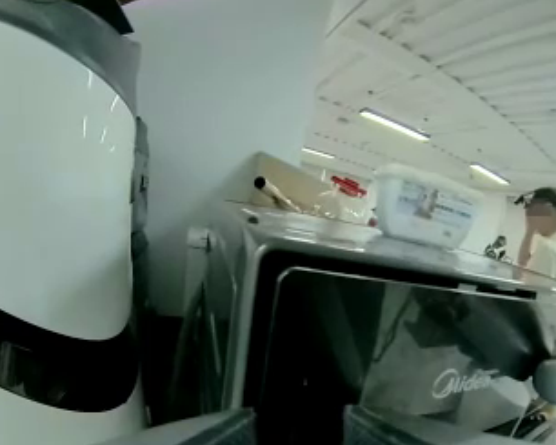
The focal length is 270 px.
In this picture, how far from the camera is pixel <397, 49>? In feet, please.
7.9 ft.

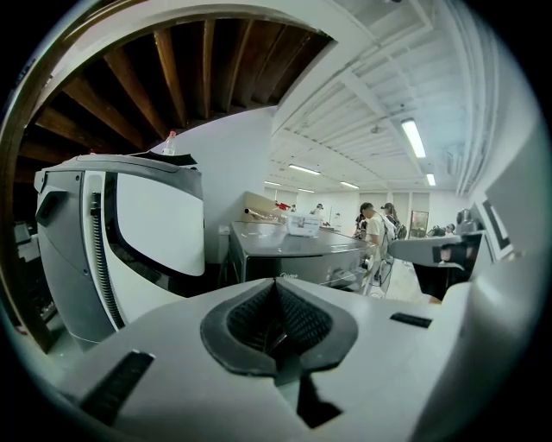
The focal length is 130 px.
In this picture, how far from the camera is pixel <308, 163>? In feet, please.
13.1 ft.

